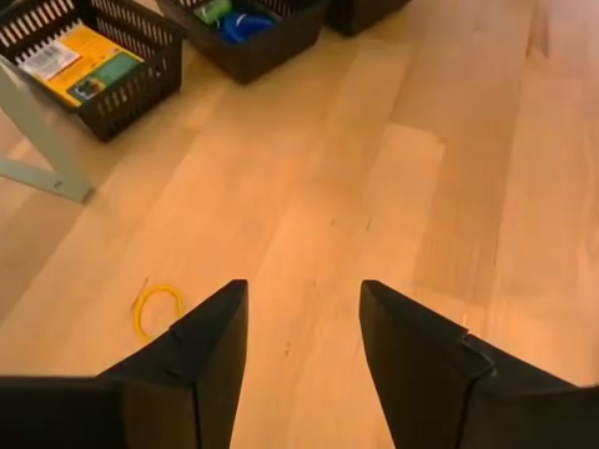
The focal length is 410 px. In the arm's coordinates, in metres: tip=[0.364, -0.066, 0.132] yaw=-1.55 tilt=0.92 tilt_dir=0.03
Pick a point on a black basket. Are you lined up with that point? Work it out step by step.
Black basket: pixel (39, 19)
Where the gripper would land, going straight down: (290, 396)
Error right in the picture ≈ -0.216 m
Error up in the picture ≈ 0.313 m
Picture right, in the arm's axes = (cos(yaw), sin(yaw)) = (cos(-1.55), sin(-1.55)) = (0.021, -1.000)
Picture up, in the arm's axes = (-sin(yaw), cos(yaw)) = (1.000, 0.021)
Move = error right × picture right + error up × picture up = -0.216 × (0.021, -1.000) + 0.313 × (1.000, 0.021) = (0.308, 0.223) m
Goal = tip + move = (0.364, -0.066) + (0.308, 0.223) = (0.672, 0.157) m
Length of the move = √(0.308² + 0.223²) = 0.380 m
Lined up (within 0.02 m)? 0.380 ≥ 0.02, so no
